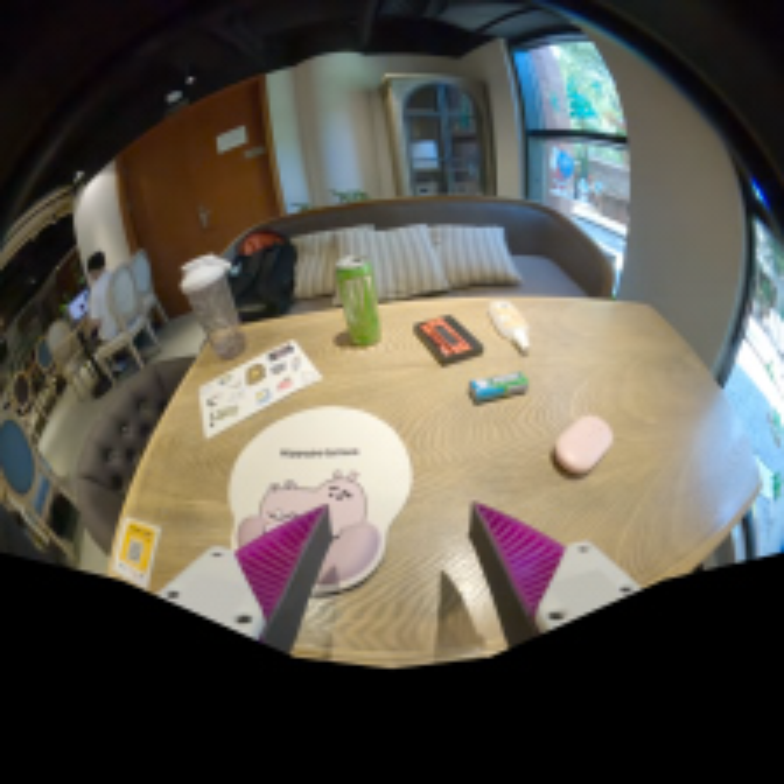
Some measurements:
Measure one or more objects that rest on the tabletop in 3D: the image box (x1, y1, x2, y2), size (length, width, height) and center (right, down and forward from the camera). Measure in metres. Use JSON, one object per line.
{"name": "pink oval case", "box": [553, 416, 612, 472], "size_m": [0.101, 0.055, 0.020], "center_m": [0.241, 0.066, 0.322]}
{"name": "green blue small packet", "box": [469, 371, 528, 402], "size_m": [0.088, 0.026, 0.023], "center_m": [0.149, -0.004, 0.408]}

